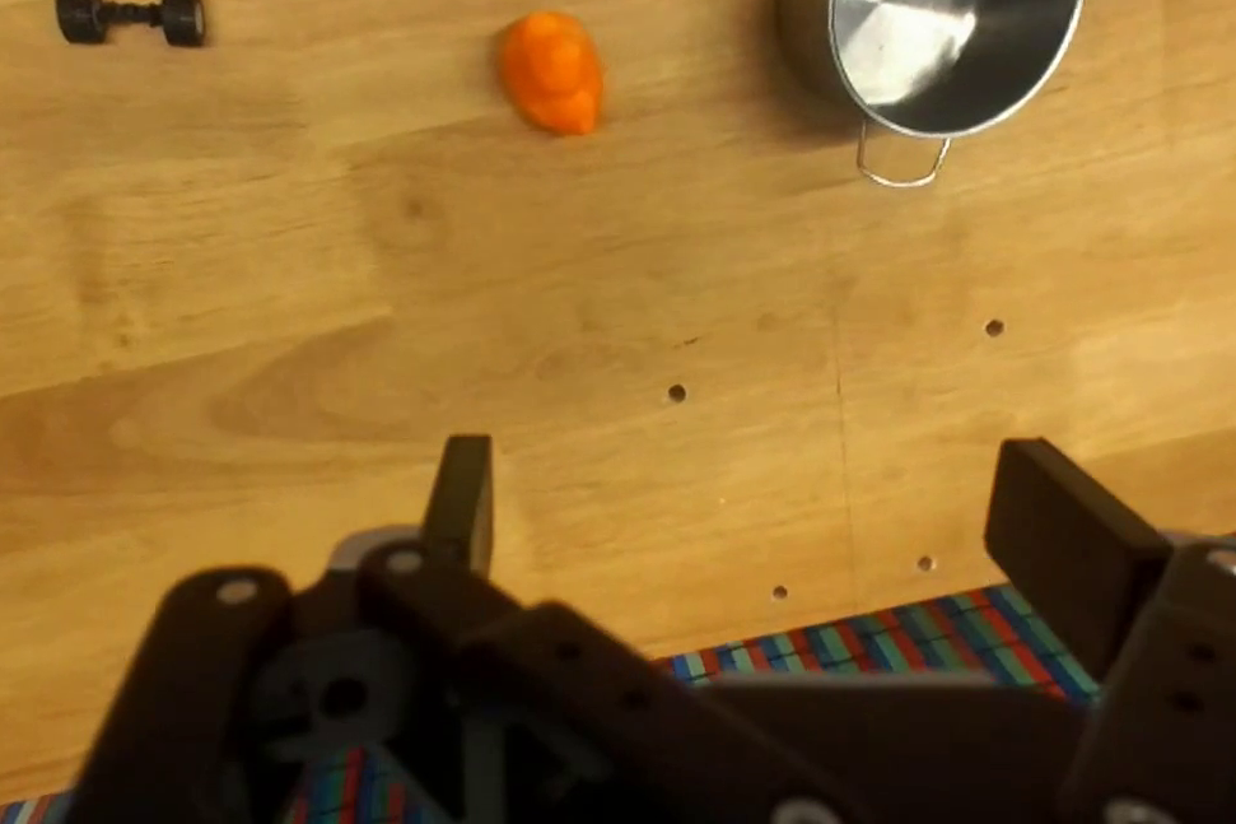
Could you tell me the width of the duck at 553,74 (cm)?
4.4

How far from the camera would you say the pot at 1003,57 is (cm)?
37.0

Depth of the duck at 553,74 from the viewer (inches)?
13.9

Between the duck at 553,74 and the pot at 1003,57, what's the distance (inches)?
7.1

